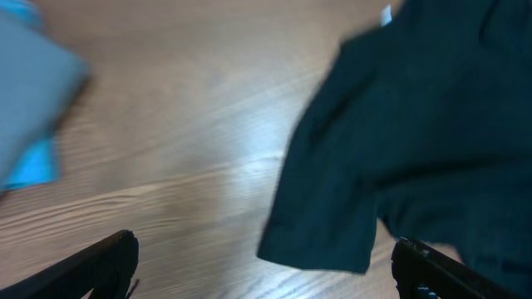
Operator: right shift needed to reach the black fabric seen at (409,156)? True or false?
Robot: true
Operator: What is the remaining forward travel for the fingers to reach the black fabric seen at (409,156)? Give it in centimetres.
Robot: approximately 29.2 cm
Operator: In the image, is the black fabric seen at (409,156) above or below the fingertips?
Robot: above
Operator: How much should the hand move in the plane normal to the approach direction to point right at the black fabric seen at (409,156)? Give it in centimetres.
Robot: right 21.6 cm; down 11.6 cm
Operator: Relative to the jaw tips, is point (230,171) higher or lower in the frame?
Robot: higher
